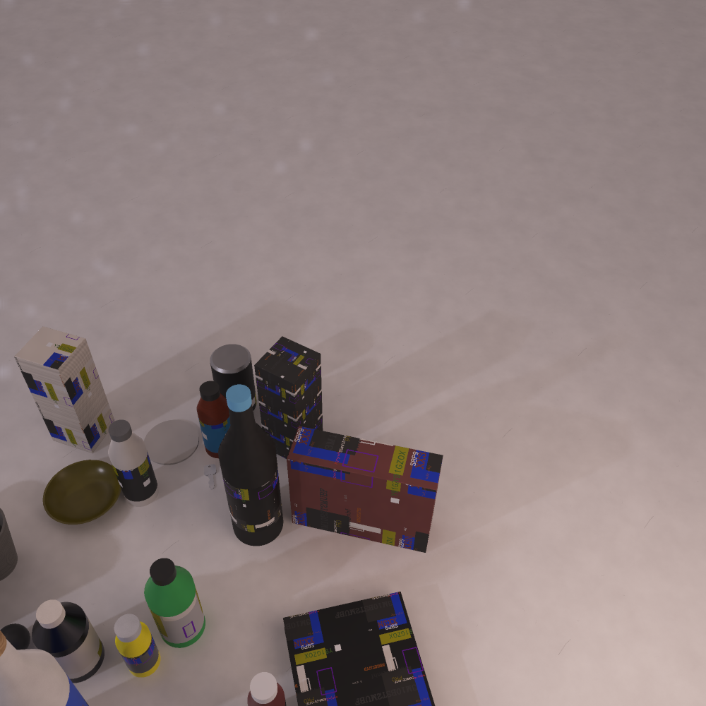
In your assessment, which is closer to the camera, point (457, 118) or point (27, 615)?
point (27, 615)

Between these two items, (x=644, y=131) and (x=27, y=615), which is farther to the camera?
(x=644, y=131)

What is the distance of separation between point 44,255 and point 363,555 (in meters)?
0.961

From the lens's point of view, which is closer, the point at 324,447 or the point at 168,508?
the point at 324,447

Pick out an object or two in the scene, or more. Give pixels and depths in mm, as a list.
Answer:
- bottle (132, 464): 1047 mm
- bowl (81, 492): 1134 mm

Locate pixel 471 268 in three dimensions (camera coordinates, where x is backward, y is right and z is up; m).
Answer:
(-1.531, 0.248, 0.177)

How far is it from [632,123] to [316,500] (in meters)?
1.481

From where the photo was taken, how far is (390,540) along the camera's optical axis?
1072mm

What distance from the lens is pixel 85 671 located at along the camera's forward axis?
929 millimetres

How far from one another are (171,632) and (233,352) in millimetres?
438

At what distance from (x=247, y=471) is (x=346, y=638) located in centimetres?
25.4

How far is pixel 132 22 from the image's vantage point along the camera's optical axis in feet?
7.829

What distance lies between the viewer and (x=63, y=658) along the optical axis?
88.4 cm

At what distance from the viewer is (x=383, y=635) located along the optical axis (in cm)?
95.7

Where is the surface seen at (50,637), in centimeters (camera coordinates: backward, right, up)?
(-86.6, -35.9, -33.8)

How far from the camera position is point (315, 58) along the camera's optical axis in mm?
2214

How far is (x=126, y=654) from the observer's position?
891 millimetres

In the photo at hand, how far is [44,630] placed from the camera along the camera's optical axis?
2.840 ft
